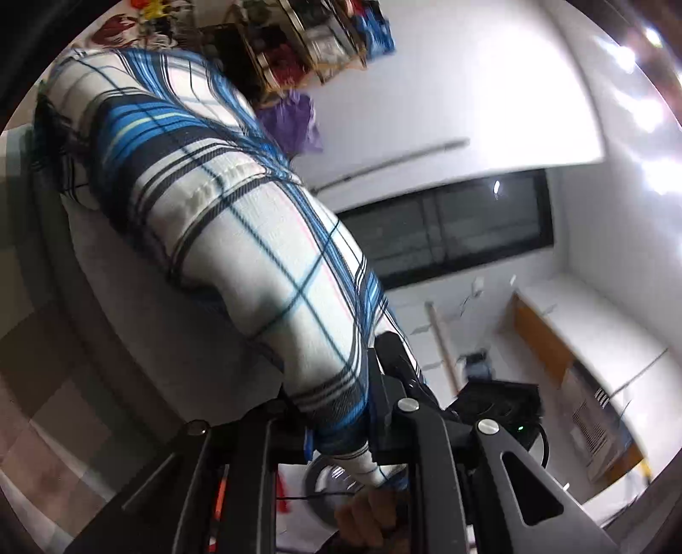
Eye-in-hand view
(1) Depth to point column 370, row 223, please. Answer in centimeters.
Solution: 168.8 cm.
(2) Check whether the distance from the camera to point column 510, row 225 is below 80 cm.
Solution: No.
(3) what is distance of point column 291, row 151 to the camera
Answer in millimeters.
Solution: 872 mm.
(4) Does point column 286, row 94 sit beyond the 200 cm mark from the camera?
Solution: No.
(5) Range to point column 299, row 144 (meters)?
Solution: 0.856 m.
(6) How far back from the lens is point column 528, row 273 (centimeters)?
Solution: 165.0 cm.
